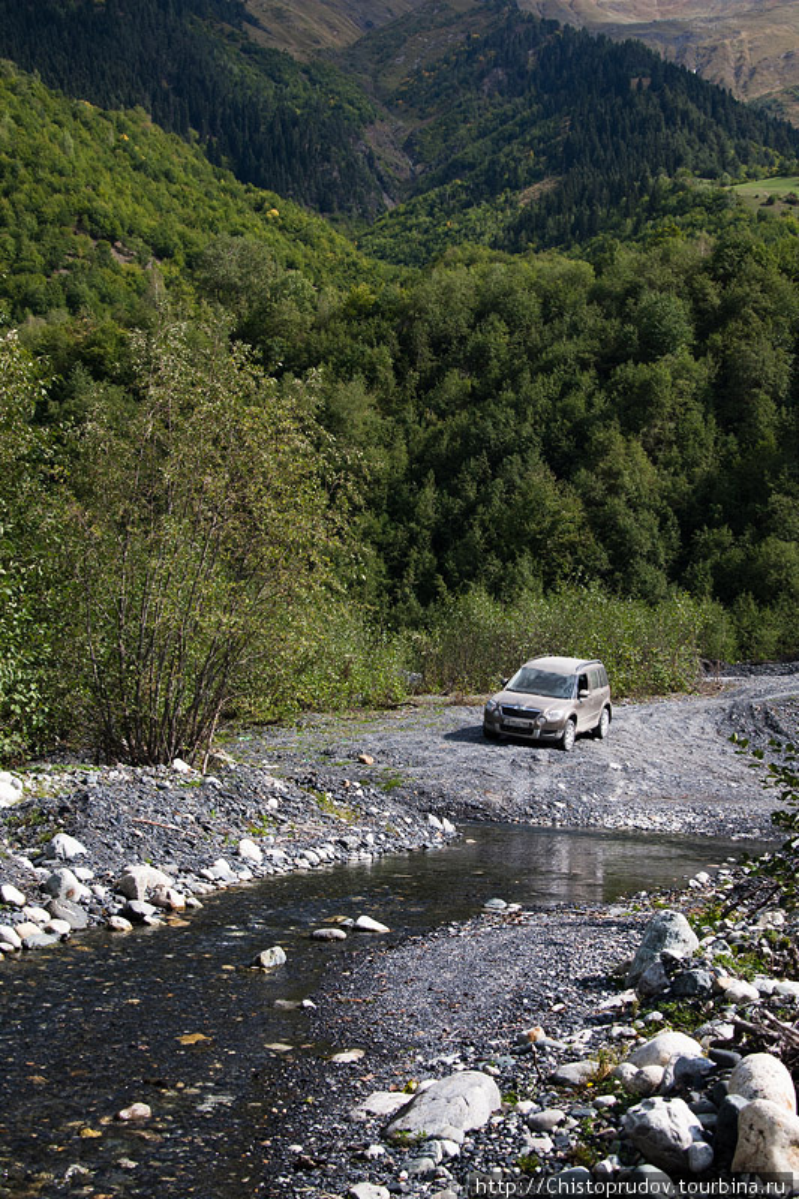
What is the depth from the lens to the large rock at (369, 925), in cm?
957.0
